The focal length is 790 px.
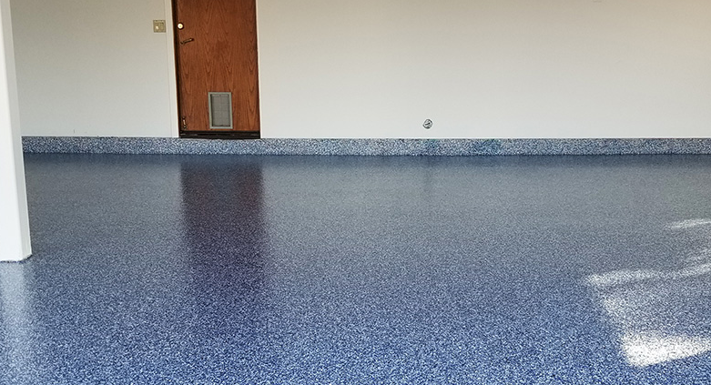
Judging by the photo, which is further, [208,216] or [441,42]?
[441,42]

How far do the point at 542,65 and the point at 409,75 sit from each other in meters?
1.28

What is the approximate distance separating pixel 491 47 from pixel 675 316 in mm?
4356

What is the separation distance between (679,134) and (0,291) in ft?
20.6

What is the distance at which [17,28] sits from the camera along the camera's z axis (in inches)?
300

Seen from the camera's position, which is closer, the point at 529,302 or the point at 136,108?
the point at 529,302

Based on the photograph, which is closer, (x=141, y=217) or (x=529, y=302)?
(x=529, y=302)

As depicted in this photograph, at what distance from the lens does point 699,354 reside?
325cm

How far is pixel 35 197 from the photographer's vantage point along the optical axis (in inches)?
237

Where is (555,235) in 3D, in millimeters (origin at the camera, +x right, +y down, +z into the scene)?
(1261, 268, 4975)

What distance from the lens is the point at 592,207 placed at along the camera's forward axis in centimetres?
565

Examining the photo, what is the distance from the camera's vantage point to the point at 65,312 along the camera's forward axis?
3727 mm

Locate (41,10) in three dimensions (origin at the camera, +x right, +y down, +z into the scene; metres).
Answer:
(-3.06, -1.77, 7.58)

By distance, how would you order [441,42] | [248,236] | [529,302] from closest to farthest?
[529,302] → [248,236] → [441,42]

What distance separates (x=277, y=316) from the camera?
3.68 m

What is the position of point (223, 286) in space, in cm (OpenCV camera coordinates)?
(-68, 48, 410)

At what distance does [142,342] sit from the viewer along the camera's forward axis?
339 centimetres

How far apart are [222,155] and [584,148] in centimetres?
356

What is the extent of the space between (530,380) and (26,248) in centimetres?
300

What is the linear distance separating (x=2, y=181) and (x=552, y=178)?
4.28m

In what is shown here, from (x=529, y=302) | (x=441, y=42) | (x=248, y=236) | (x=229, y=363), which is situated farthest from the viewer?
(x=441, y=42)

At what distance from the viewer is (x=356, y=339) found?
342 centimetres

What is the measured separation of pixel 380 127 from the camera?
25.4 ft
